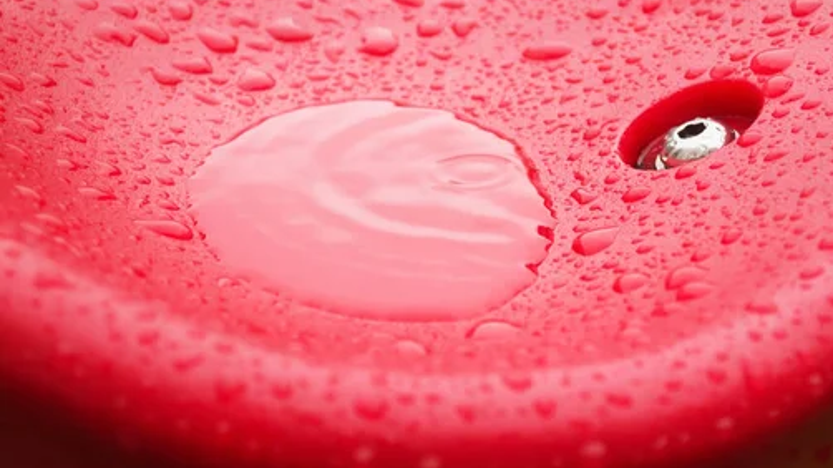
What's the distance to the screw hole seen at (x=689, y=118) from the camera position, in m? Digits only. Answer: 0.263
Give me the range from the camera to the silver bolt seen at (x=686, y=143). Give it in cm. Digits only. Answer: 25.0
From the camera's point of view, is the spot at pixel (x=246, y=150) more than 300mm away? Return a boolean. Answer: false
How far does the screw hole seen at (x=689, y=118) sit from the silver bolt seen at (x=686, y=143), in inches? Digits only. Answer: 0.5
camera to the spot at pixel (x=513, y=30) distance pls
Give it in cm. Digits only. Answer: 28.5
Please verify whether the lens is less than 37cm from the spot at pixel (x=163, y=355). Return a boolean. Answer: true
